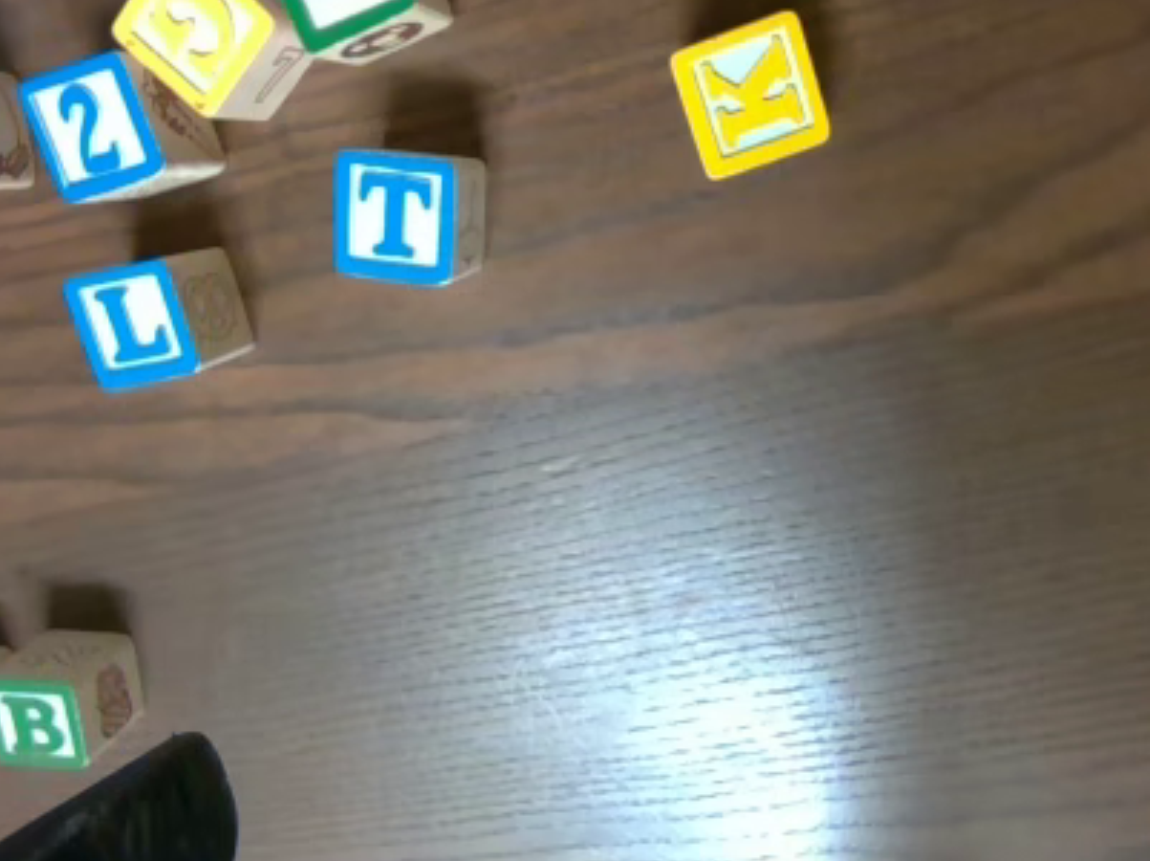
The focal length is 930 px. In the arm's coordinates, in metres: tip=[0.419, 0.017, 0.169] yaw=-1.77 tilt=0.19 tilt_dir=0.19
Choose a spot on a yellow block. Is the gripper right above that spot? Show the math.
Yellow block: pixel (196, 27)
Going straight down, the gripper lands at: (717, 407)
Error right in the picture ≈ -0.124 m
Error up in the picture ≈ 0.097 m
Picture right, in the arm's axes = (cos(yaw), sin(yaw)) = (cos(-1.77), sin(-1.77)) = (-0.198, -0.980)
Picture up, in the arm's axes = (-sin(yaw), cos(yaw)) = (0.980, -0.198)
Move = error right × picture right + error up × picture up = -0.124 × (-0.198, -0.980) + 0.097 × (0.980, -0.198) = (0.120, 0.102) m
New position = tip + move = (0.419, 0.017) + (0.120, 0.102) = (0.539, 0.119) m
Length of the move = √(0.120² + 0.102²) = 0.157 m
Lined up (within 0.02 m)? 0.157 ≥ 0.02, so no
